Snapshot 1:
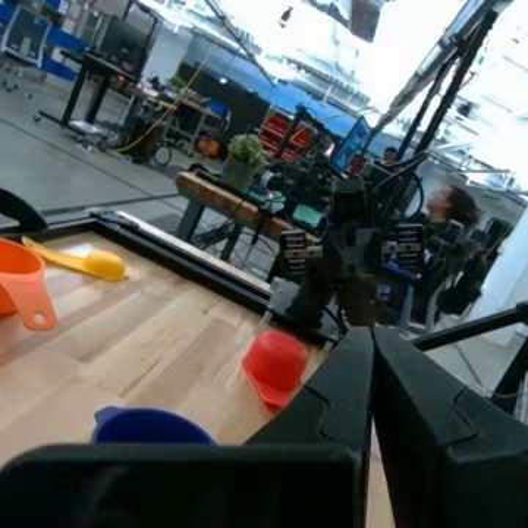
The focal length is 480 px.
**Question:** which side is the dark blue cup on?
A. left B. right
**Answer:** A

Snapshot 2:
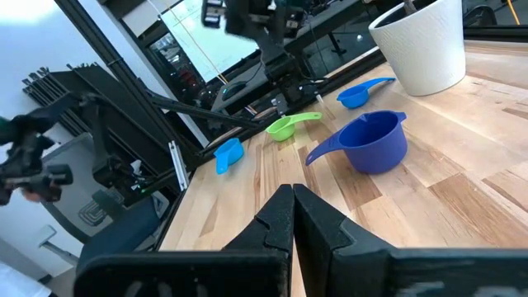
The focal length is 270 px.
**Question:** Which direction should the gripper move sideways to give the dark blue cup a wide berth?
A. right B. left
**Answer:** B

